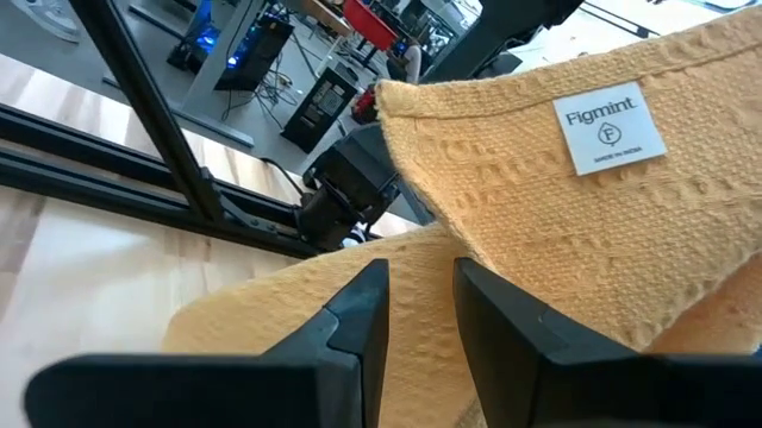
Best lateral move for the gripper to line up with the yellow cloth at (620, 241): right.
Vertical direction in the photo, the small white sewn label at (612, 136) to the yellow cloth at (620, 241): down.
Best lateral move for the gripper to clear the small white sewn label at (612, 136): left.
